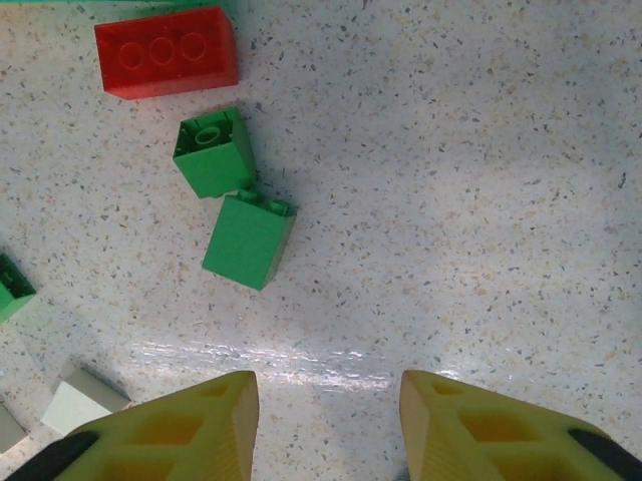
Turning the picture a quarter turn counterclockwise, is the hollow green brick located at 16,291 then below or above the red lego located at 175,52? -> below
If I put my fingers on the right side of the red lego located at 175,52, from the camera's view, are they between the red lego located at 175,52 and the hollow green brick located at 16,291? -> no
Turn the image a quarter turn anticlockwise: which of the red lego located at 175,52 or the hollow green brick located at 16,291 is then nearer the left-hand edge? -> the red lego
